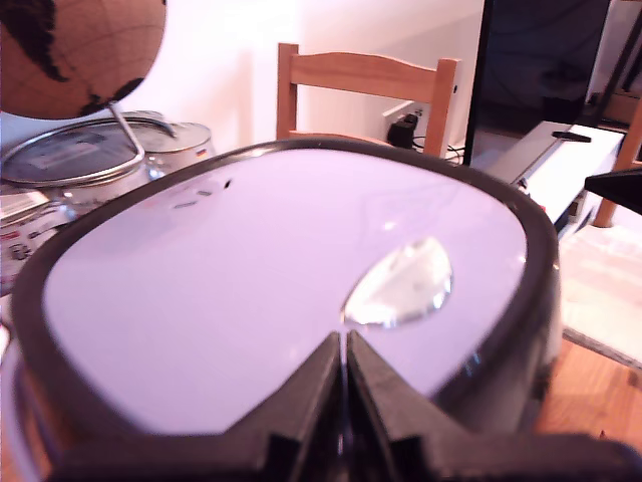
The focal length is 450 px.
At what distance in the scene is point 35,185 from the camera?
0.44 meters

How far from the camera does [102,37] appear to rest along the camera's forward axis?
1.397 feet

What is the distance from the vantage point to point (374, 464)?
0.09 metres

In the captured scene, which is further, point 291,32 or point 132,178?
point 291,32

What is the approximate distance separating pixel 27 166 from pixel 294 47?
1.655 ft

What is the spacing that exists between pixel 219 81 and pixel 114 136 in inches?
12.89

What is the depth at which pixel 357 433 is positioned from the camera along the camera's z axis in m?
0.11

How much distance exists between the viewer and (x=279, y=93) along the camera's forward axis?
0.85 meters

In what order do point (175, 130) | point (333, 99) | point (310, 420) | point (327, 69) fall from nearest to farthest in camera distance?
point (310, 420) → point (175, 130) → point (327, 69) → point (333, 99)

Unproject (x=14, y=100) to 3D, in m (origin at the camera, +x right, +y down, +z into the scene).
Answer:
(-0.312, -0.140, 0.459)

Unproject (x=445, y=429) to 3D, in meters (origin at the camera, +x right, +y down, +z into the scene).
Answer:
(0.021, 0.033, 0.078)

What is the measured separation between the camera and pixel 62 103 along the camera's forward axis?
1.550 feet

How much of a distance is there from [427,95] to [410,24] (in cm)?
63.1

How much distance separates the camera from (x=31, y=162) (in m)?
0.47

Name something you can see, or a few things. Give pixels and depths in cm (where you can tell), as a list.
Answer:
- globe (81, 49): 42.4 cm
- dark screen (542, 70)

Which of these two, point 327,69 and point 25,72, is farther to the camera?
point 327,69

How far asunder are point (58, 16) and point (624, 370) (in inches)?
22.32

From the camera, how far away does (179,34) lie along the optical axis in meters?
0.72
